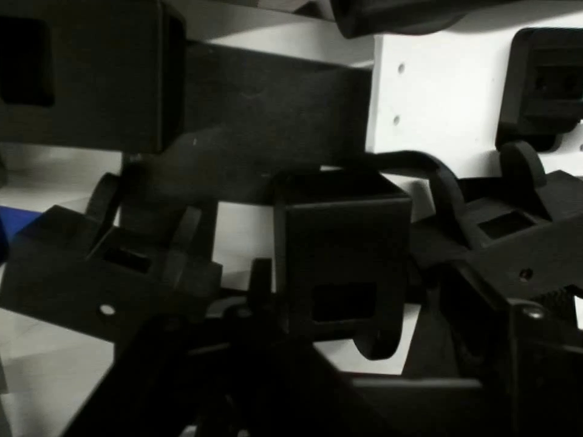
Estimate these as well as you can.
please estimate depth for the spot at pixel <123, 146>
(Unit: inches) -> Measured from the camera, the spot at pixel <123, 146> is 5.4 in away.
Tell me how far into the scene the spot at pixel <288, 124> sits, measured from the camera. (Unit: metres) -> The range from the camera to the spot at pixel <288, 124> is 0.182 m.
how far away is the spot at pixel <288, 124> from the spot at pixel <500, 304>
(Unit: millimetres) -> The vector from the spot at pixel <500, 304> to the spot at pixel <288, 124> has a length of 102 mm.
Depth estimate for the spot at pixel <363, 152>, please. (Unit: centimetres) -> The estimated depth of the spot at pixel <363, 152> from the camera is 18.8 cm.
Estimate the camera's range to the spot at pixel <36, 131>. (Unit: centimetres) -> The camera sees the spot at pixel <36, 131> at a depth of 13.4 cm.
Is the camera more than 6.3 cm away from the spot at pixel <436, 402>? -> Yes
